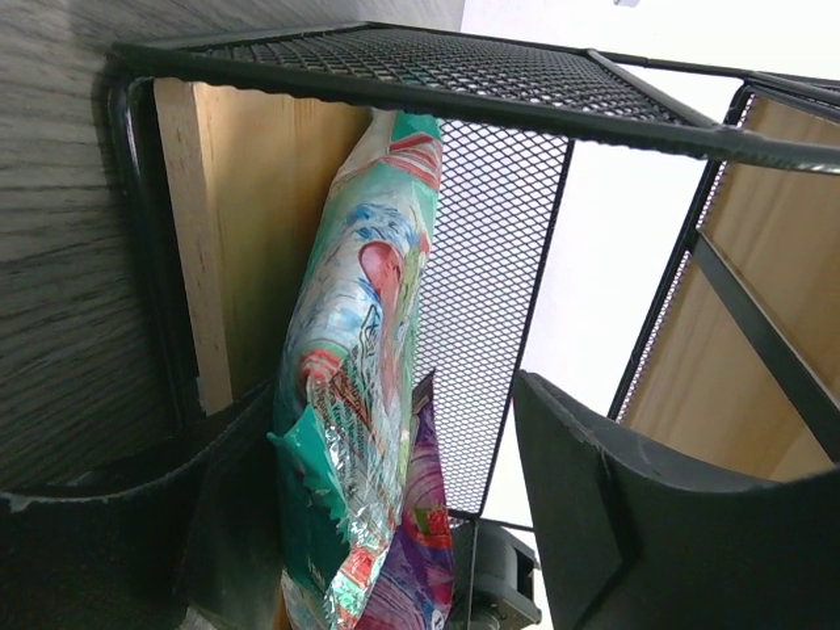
Relative to the hand, does the teal bag at column 352, row 356 fall on the left or right?

Left.

Is the purple bag at column 418, row 558 within a radius of 5 cm around the gripper fingertips? Return a boolean.

False

Where along the depth axis is the teal bag at column 352, row 356, counting from the camera?

About 10.6 cm.

